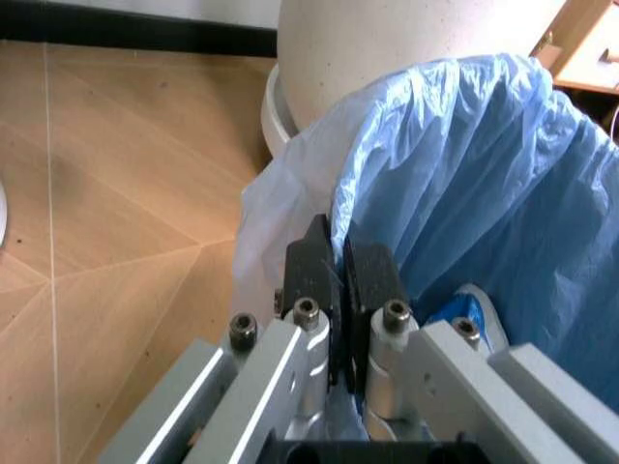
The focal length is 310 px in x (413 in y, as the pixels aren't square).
<question>How far from the camera would you say point (501, 43) is?
A. 241 mm
B. 389 mm</question>
<answer>B.</answer>
<question>What's the length of the vector from point (292, 83) to point (99, 24)?
A. 835 mm
B. 470 mm
C. 264 mm</question>
<answer>B.</answer>
<question>Report the depth value at point (203, 150).
A. 627 mm
B. 308 mm</question>
<answer>A.</answer>
<question>Check if point (99, 24) is closer to camera than point (166, 264).
A. No
B. Yes</question>
<answer>A.</answer>
<question>Along the viewing direction, how far away is point (292, 83)?
A. 790 mm
B. 506 mm</question>
<answer>B.</answer>
<question>Is point (52, 99) less than 290 mm away from where the picture was taken?
A. Yes
B. No</question>
<answer>B.</answer>
<question>How far off is point (100, 213) from whoever took this picture?
A. 101 mm
B. 222 mm
C. 46 mm
D. 488 mm</question>
<answer>D.</answer>
